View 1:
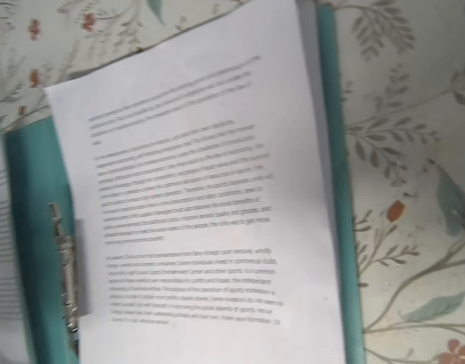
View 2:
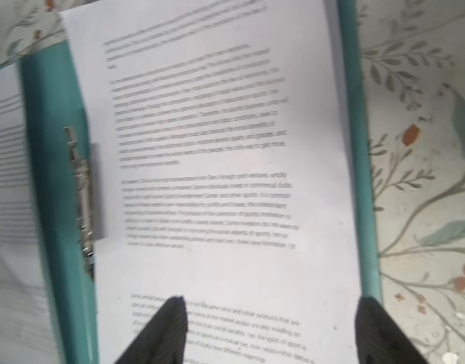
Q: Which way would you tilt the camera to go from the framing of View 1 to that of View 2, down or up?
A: down
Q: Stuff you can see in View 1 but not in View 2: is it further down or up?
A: up
